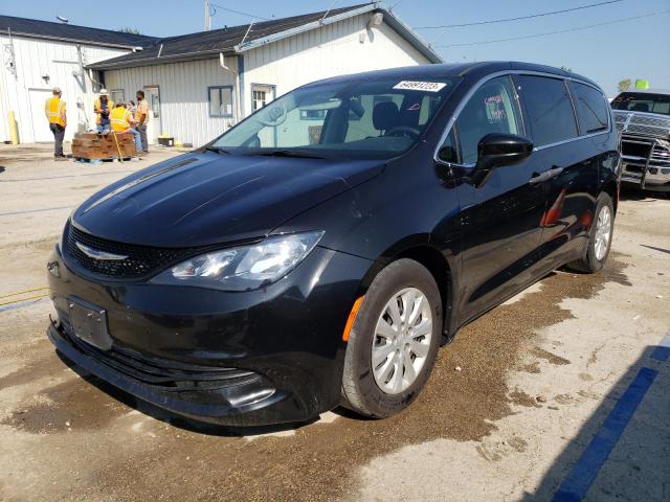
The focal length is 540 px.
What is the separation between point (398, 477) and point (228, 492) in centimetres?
71

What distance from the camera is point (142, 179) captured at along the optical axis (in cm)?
319

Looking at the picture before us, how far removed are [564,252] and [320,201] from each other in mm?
2749

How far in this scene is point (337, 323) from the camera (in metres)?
2.28

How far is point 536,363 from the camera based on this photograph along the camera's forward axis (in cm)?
340

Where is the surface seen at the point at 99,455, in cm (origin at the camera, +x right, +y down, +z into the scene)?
(-107, 93, 247)

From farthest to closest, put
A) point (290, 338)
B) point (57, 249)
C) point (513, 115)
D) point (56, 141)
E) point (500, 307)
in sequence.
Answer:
1. point (56, 141)
2. point (500, 307)
3. point (513, 115)
4. point (57, 249)
5. point (290, 338)

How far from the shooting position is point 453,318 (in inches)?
120

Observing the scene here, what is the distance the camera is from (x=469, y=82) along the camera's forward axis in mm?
3270

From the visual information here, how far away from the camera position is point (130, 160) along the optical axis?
15078 millimetres

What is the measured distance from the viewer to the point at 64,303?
2.67 meters

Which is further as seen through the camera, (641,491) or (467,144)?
(467,144)

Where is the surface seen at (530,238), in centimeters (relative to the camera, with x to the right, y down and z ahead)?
(130, -8, 364)

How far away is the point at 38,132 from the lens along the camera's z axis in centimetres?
2255

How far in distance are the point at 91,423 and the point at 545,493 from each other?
2.14 metres

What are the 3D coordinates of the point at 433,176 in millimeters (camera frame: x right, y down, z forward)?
(511, -387, 2814)

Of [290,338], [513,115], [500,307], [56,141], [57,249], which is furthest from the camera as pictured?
[56,141]

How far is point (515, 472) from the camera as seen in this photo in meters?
2.36

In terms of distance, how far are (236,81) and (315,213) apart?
16127 millimetres

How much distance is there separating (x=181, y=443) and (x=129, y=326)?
0.67m

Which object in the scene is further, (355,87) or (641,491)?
(355,87)

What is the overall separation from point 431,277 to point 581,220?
7.55ft
